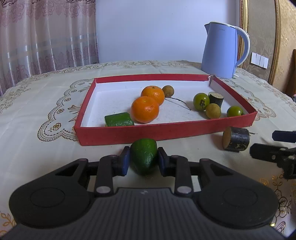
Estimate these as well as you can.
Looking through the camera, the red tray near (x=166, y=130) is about 17.6cm away.
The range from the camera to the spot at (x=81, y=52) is 104.3cm.
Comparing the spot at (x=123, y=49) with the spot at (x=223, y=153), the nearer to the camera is the spot at (x=223, y=153).
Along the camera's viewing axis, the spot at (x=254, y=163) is 14.5cm out.
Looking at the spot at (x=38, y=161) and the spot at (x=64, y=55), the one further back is the spot at (x=64, y=55).
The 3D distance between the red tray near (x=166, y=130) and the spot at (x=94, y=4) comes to 137.9cm.
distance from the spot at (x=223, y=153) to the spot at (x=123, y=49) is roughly 120.6cm
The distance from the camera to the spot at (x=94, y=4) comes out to 89.7cm.
